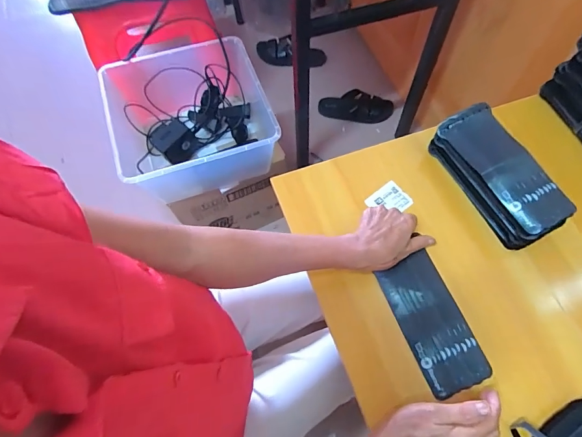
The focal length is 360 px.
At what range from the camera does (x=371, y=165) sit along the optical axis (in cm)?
57.3

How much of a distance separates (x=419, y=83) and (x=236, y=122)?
1.766 ft

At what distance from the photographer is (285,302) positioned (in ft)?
1.784

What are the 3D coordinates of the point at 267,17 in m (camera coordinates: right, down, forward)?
(-0.088, -0.778, 1.407)

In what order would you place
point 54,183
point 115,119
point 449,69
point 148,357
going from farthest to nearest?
point 449,69 > point 115,119 > point 148,357 > point 54,183

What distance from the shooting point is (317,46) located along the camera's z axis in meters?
1.341

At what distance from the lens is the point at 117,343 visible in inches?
9.83

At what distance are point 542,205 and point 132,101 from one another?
84.2 centimetres

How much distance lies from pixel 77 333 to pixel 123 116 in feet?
2.292

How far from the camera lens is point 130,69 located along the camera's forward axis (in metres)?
0.810

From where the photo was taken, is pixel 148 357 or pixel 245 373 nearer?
pixel 148 357

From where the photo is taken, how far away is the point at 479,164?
482mm

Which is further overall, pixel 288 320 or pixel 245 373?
pixel 288 320

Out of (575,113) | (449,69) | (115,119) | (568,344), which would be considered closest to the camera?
(568,344)

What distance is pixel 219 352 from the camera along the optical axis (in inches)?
15.46

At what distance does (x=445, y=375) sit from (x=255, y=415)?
9.81 inches

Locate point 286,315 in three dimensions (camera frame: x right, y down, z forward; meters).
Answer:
(-0.005, 0.148, 0.550)

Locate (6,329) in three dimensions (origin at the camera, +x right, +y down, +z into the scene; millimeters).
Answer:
(-139, 54, 189)

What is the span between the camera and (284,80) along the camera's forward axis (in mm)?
1379

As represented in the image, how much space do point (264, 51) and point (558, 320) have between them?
1307 mm

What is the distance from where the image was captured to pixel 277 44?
137.9cm

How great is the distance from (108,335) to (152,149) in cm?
64.0

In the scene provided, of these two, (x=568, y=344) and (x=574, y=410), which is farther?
(x=568, y=344)
